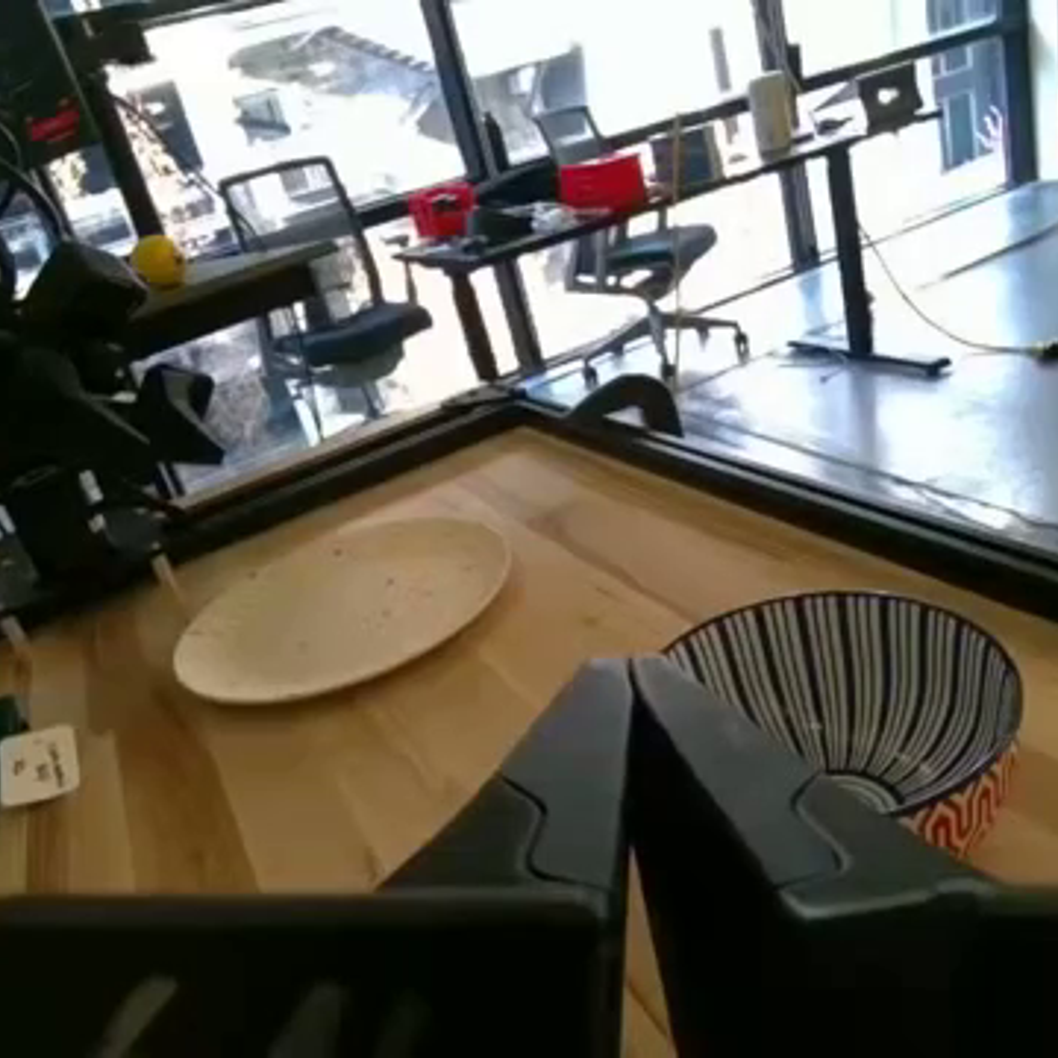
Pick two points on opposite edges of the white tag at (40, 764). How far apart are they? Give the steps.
Real size ≈ 3.7 cm
Endpoints: (2, 771), (77, 759)
Apparent size = √((77 - 2)² + (771 - 759)²) = 76 px
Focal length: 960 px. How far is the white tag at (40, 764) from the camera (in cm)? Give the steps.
Distance = focal length · real size / apparent size = 960 · 3.7 / 76 = 46.7 cm
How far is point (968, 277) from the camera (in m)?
3.99
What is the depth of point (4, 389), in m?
0.55
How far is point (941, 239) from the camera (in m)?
4.55
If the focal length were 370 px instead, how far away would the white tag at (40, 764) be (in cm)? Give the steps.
Distance = focal length · real size / apparent size = 370 · 3.7 / 76 = 18.0 cm
